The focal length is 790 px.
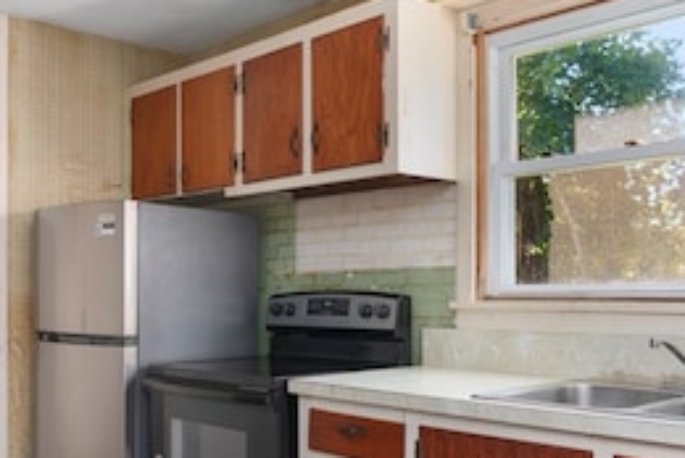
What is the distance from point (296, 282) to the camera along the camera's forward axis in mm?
3588

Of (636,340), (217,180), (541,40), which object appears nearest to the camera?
(636,340)

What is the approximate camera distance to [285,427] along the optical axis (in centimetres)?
251

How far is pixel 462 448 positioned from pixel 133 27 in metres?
2.74

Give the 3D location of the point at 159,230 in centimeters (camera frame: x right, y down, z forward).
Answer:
(-74, 2, 327)

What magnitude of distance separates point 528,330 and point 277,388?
882mm

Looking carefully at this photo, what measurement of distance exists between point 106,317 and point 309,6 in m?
1.60

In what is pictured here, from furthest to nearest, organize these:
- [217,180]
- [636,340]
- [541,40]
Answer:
[217,180] > [541,40] > [636,340]

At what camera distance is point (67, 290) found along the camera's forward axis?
3.35 meters

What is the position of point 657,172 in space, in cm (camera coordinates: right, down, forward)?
(101, -17, 254)

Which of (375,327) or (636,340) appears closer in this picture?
(636,340)

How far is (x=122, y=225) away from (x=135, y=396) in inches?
26.5

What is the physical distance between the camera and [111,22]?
3834 mm

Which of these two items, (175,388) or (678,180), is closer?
(678,180)

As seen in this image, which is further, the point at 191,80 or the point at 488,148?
the point at 191,80

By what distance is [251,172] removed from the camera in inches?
131

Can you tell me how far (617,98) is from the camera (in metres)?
2.69

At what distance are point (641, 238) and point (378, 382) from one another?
0.98m

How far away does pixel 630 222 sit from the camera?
8.53 feet

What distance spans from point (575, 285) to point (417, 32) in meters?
1.05

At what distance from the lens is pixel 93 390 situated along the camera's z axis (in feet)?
10.5

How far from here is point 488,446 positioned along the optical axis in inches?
77.7

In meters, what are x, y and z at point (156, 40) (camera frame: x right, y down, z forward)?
(-0.92, -0.92, 4.13)
